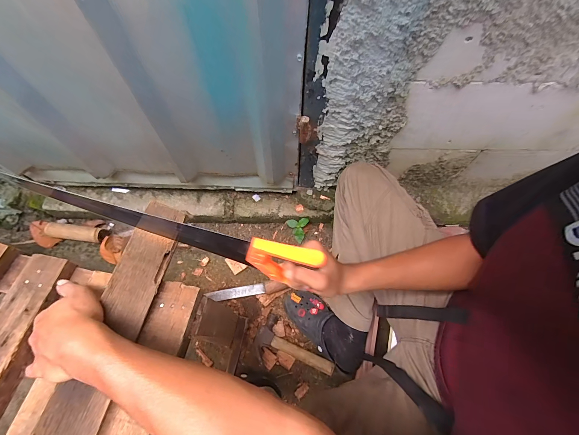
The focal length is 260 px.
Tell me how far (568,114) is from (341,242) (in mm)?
572

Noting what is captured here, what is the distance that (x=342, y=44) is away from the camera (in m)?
0.44

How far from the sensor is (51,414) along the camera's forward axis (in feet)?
0.93

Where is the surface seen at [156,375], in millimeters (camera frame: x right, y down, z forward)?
(-121, 144, 239)

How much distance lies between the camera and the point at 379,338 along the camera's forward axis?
2.241 ft

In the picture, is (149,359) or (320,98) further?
(320,98)

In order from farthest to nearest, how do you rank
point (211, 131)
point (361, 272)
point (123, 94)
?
1. point (211, 131)
2. point (123, 94)
3. point (361, 272)

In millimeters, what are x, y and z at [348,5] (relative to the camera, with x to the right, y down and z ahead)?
(88, -317, 393)

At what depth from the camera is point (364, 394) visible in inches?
15.00

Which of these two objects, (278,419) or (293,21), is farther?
(293,21)

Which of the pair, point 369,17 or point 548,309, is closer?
point 548,309

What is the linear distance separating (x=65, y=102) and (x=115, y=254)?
0.48 m

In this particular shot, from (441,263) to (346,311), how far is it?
28.9 cm

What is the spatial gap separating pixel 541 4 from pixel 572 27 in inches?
3.15

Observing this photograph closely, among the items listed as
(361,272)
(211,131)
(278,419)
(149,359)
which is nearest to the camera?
(278,419)

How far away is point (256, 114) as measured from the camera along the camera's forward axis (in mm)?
556

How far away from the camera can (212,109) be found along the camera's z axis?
54.6 centimetres

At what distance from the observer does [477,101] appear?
1.830 feet

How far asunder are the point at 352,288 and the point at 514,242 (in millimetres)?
204

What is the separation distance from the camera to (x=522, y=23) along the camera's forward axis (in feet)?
1.39

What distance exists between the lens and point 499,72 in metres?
0.50

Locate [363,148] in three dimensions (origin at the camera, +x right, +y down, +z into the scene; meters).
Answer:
(0.191, -0.179, 0.681)

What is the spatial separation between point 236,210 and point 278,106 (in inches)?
16.06
